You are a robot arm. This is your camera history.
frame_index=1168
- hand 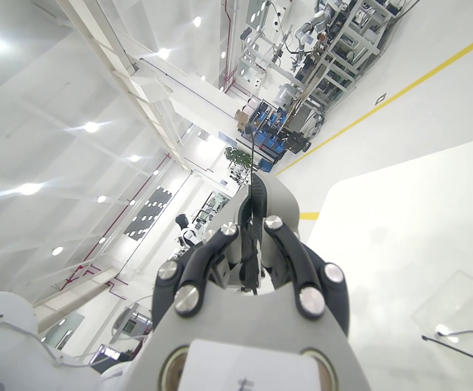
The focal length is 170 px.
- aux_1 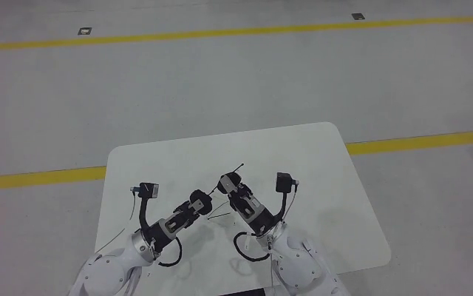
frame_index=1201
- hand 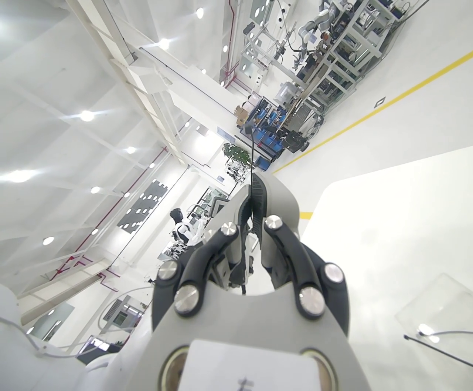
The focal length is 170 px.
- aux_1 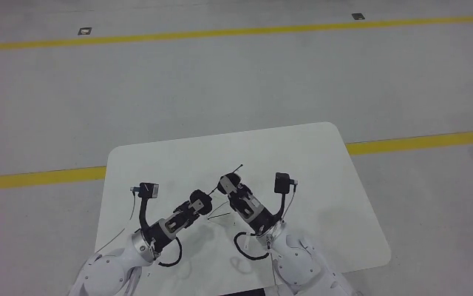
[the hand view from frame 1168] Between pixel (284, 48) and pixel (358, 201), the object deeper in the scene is pixel (284, 48).
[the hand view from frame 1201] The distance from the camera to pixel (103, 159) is 4.94 m.
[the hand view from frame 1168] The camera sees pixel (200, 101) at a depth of 4.80 m.
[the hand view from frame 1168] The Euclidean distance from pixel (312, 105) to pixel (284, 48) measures 1.43 m.
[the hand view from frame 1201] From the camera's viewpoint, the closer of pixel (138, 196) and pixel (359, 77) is pixel (359, 77).
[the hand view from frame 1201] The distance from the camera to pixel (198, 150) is 7.10 m.
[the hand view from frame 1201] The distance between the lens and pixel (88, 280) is 5.59 m.
